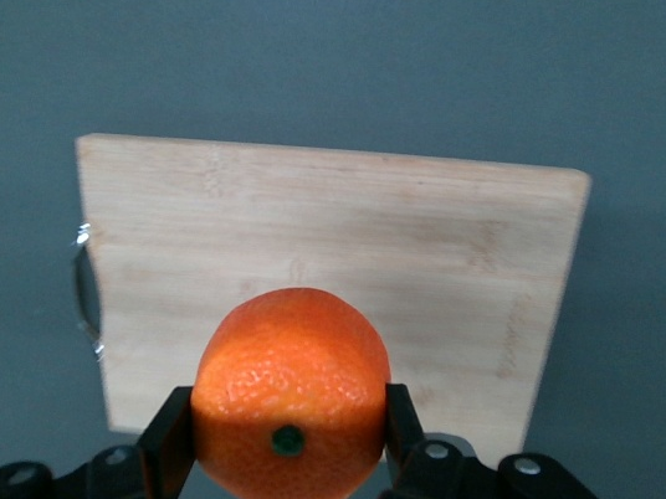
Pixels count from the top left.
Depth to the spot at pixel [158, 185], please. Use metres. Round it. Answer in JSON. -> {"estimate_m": 0.32}
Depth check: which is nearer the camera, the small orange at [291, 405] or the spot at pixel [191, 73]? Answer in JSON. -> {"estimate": "small orange at [291, 405]"}
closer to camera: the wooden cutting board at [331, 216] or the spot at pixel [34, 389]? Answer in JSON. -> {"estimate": "wooden cutting board at [331, 216]"}
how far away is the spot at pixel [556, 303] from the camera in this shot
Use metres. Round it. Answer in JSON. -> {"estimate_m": 0.33}
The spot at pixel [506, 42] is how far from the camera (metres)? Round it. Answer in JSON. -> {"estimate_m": 0.29}
